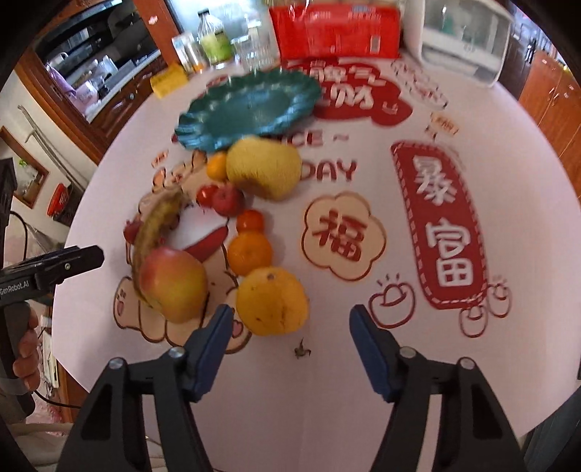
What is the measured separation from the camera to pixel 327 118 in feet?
0.891

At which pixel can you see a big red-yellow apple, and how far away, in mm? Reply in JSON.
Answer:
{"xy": [172, 285], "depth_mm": 155}

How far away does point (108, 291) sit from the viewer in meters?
0.231

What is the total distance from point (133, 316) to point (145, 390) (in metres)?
0.205

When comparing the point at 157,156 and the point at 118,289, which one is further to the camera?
the point at 157,156

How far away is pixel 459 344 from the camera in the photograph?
0.489ft

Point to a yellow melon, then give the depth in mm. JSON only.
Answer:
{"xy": [263, 168], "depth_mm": 178}

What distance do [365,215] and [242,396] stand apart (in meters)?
0.209

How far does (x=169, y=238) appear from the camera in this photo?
9.41 inches

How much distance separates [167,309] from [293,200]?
16.1cm

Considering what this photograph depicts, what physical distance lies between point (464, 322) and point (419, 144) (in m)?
0.223

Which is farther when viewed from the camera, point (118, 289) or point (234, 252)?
point (118, 289)

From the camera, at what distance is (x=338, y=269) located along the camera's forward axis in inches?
7.67

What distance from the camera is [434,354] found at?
152mm

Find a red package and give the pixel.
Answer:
(334,28)

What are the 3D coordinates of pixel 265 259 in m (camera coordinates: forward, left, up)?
(0.183, 0.021, -0.008)

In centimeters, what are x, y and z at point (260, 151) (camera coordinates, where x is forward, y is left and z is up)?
(17.6, 2.7, 8.5)

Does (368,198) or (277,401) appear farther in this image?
(368,198)

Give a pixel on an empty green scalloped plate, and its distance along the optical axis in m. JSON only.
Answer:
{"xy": [251, 108], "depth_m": 0.297}

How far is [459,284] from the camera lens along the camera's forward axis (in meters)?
0.168

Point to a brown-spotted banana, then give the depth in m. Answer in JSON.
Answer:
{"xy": [156, 225], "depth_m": 0.214}

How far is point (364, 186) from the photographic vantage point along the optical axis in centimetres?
22.1
